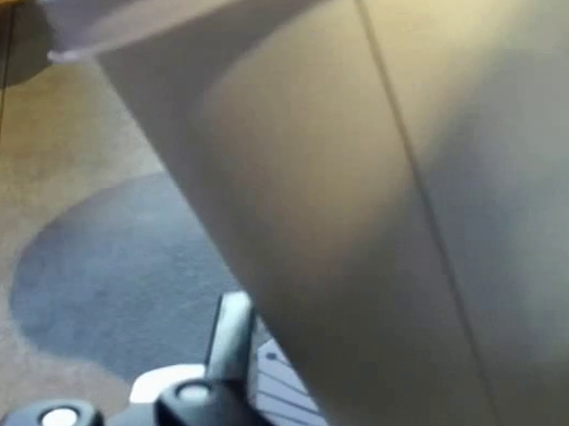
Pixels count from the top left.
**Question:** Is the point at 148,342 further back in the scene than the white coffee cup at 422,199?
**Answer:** yes

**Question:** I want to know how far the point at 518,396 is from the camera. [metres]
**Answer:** 0.122 m

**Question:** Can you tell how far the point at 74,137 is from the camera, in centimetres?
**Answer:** 30.2 cm

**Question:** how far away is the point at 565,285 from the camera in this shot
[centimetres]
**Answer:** 11.7 cm

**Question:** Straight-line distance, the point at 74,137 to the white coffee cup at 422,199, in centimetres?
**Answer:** 22.5 cm

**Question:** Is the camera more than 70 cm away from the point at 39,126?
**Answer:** no

